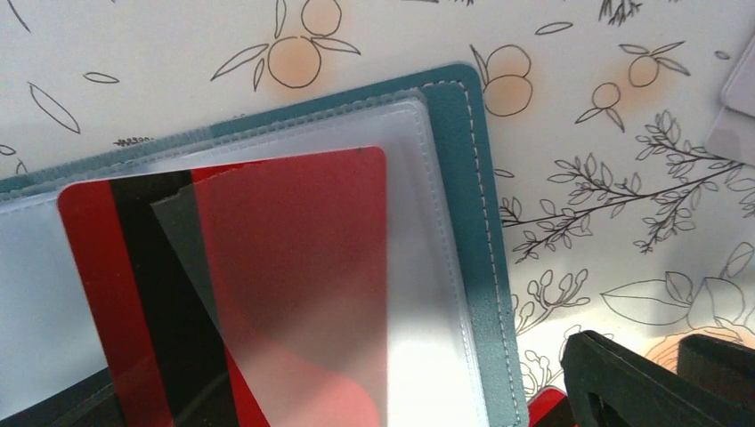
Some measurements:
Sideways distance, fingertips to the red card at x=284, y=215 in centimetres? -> left: 2.3 cm
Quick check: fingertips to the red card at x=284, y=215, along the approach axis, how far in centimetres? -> 0.7 cm
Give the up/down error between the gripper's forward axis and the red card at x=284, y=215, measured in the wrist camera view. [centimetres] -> up: 3.4 cm
